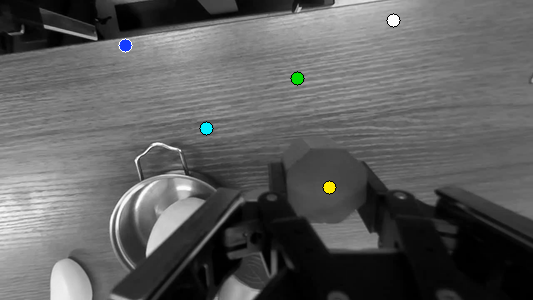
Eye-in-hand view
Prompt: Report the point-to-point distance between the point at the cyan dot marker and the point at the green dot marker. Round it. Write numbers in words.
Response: eight centimetres

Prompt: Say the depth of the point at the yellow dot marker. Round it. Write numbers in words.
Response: fifteen centimetres

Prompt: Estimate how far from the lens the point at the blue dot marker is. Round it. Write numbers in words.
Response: twenty-four centimetres

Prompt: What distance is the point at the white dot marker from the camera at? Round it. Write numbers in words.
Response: twenty-three centimetres

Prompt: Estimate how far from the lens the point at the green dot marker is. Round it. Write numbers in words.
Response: twenty-four centimetres

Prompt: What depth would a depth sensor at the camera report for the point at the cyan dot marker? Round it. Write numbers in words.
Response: twenty-five centimetres

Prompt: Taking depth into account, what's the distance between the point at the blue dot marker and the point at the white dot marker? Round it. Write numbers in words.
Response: twenty-one centimetres

